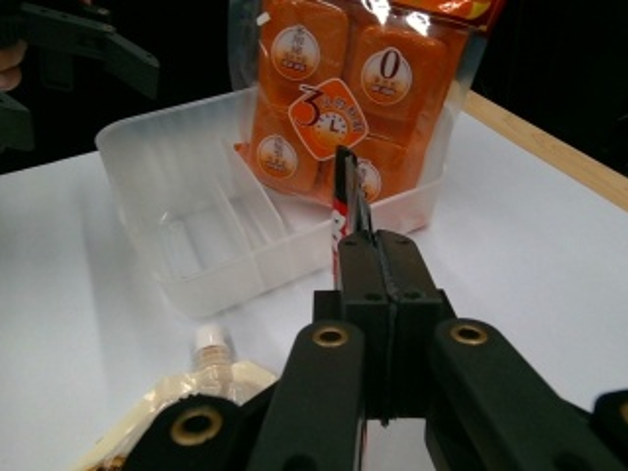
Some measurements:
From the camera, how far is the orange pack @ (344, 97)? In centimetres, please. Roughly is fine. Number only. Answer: 31
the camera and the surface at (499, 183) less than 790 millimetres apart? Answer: Yes.
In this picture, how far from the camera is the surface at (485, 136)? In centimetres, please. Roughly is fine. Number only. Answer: 45
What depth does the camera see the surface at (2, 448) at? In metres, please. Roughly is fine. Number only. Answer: 0.24
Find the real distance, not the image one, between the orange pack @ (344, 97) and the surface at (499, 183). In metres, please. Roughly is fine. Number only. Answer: 0.18
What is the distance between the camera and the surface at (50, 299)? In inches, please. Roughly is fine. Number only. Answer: 13
